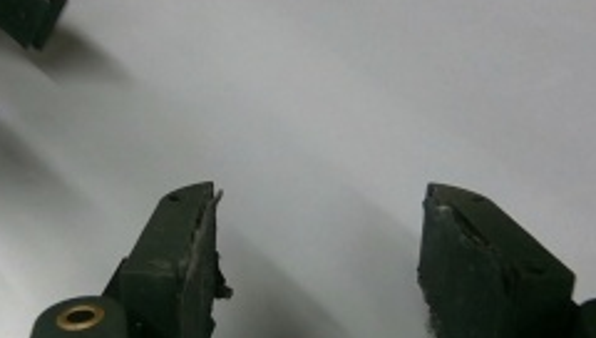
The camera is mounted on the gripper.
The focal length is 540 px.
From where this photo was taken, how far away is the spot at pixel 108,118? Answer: 0.160 m.
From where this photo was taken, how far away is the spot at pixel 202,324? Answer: 0.084 m.
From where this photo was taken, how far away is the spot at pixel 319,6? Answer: 0.192 m.
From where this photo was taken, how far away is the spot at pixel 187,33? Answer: 0.182 m.
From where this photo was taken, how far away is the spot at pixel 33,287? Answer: 0.128 m.
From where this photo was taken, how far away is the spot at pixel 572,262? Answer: 0.138 m.
